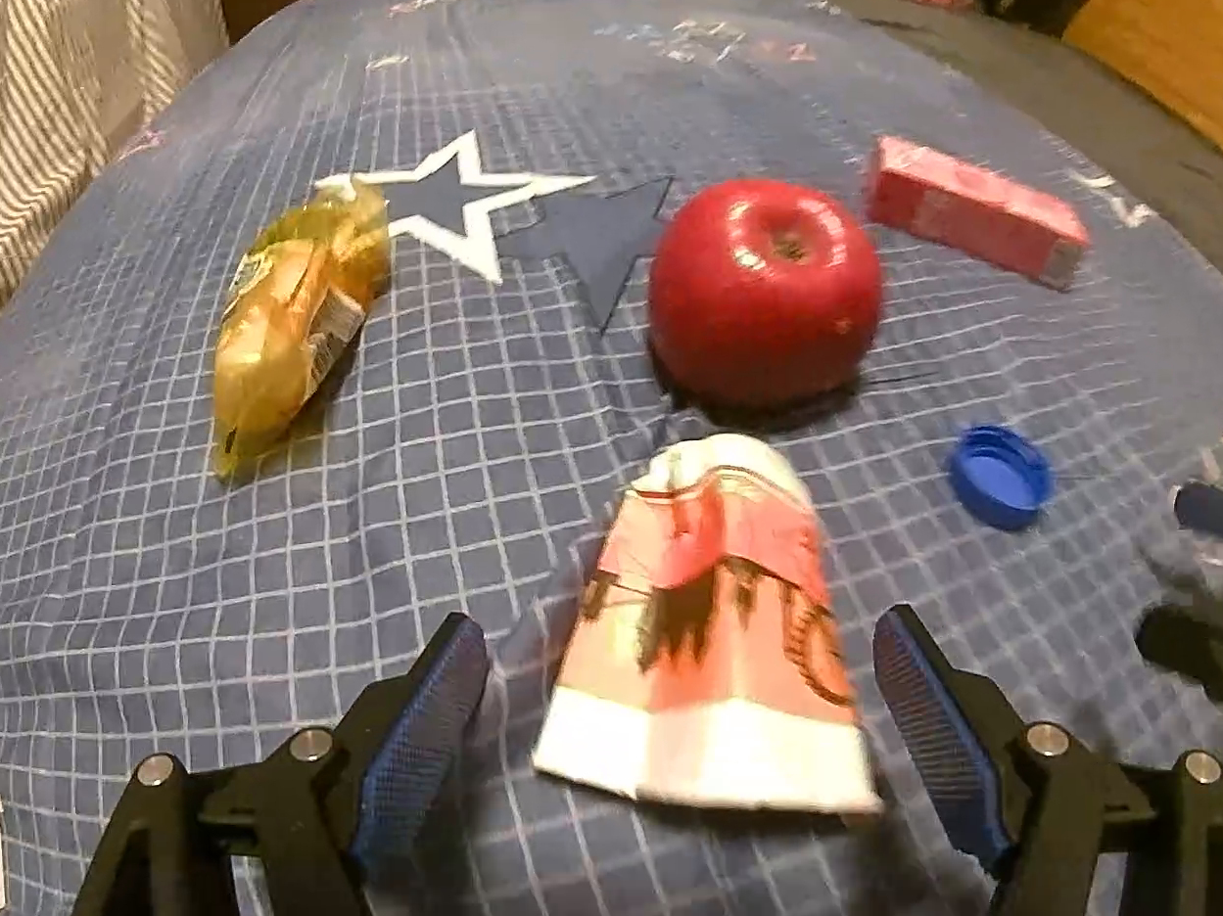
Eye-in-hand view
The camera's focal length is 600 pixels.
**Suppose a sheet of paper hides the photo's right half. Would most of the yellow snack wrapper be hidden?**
no

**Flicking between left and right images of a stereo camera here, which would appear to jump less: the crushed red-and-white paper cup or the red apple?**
the red apple

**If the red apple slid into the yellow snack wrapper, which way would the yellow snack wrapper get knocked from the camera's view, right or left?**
left

